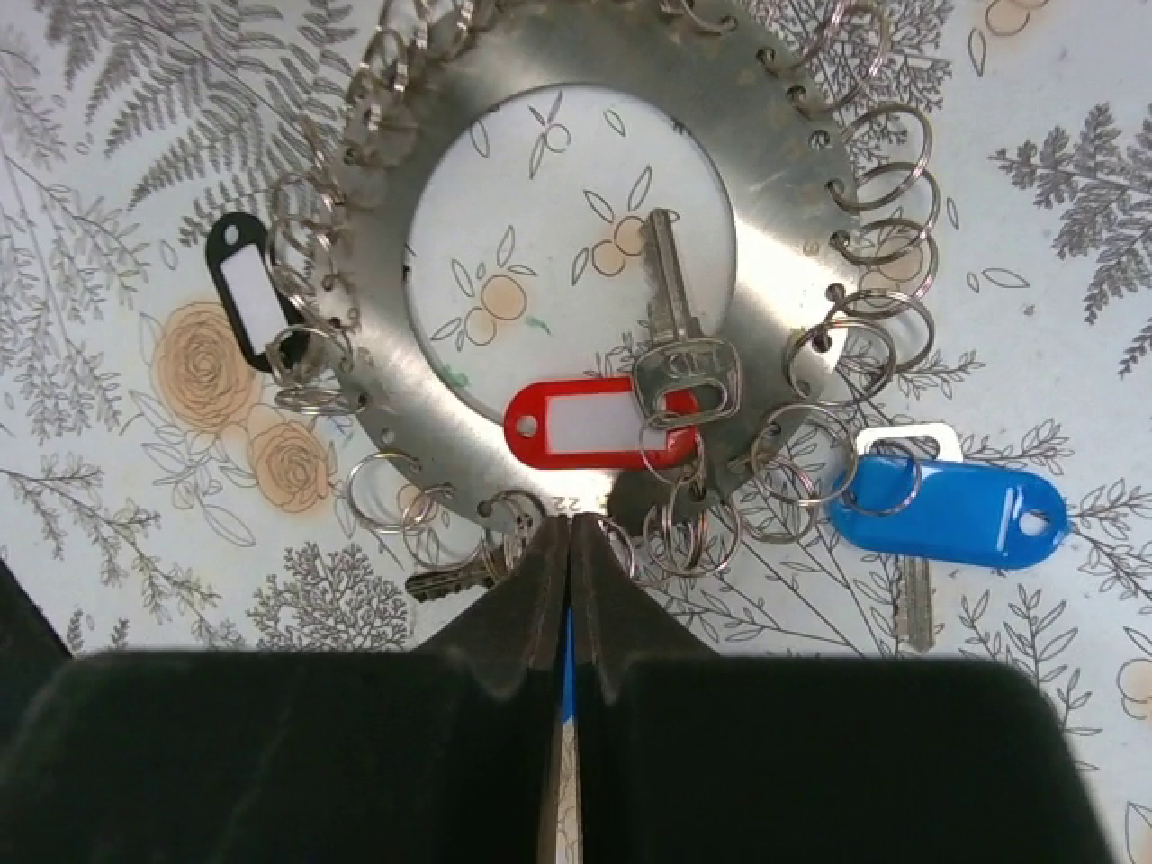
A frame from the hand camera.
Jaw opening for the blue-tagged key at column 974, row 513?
2.1 cm
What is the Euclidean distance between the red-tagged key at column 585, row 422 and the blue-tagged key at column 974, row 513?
9.0 cm
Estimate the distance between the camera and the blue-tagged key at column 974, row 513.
15.2 cm
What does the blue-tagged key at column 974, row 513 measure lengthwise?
4.5 cm
